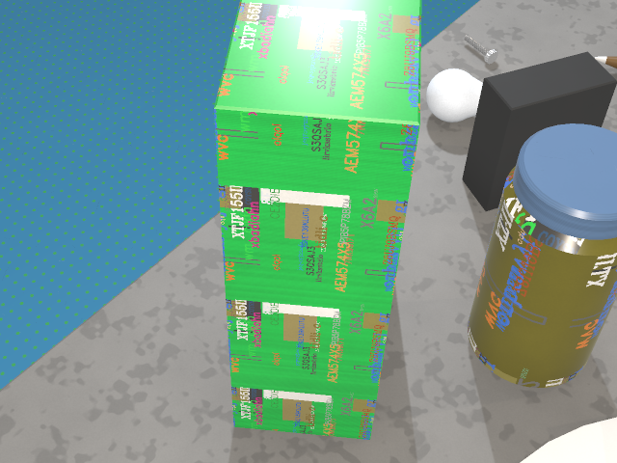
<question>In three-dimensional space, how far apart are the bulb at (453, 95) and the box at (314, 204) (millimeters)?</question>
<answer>About 266 mm apart.</answer>
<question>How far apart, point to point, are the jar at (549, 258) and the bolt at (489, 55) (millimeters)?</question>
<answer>Somewhere around 269 mm.</answer>
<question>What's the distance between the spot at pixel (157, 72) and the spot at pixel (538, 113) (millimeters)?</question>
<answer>The distance is about 1301 mm.</answer>
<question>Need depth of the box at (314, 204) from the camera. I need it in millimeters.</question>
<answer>I'd estimate 311 mm.</answer>
